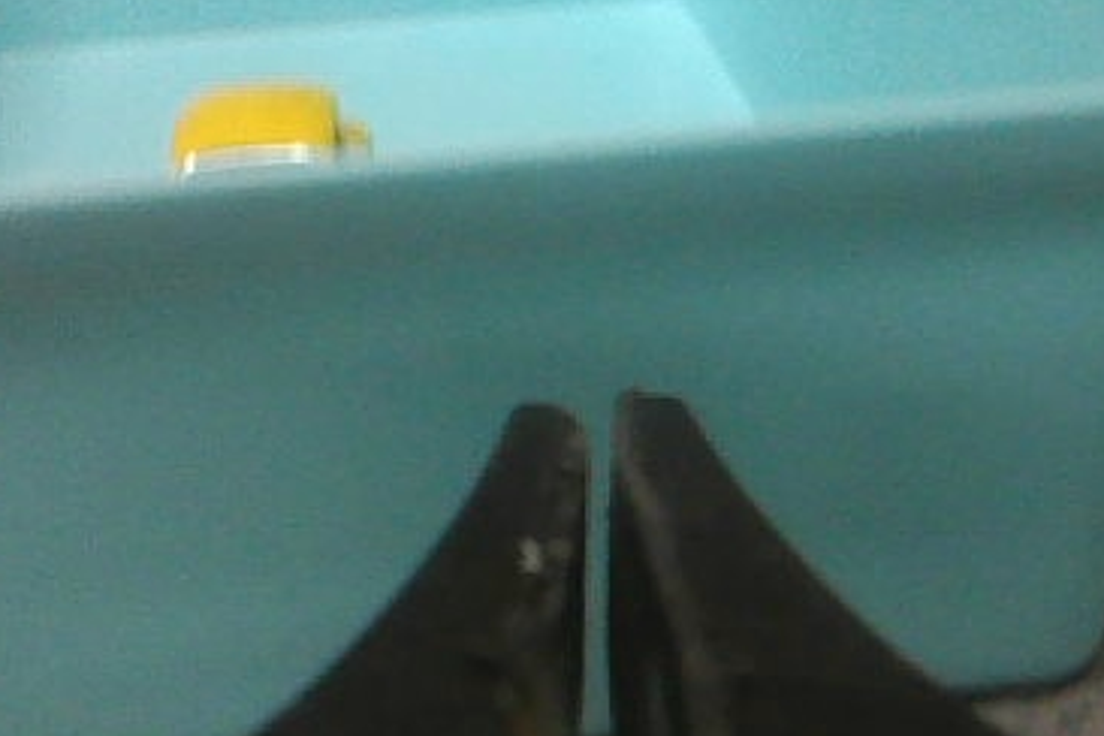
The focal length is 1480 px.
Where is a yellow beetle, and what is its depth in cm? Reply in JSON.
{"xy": [266, 125], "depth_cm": 31.3}
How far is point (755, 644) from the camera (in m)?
0.076
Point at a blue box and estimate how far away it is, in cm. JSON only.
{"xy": [31, 444], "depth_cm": 16.3}
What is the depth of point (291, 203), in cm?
15.3
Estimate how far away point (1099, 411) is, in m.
0.187
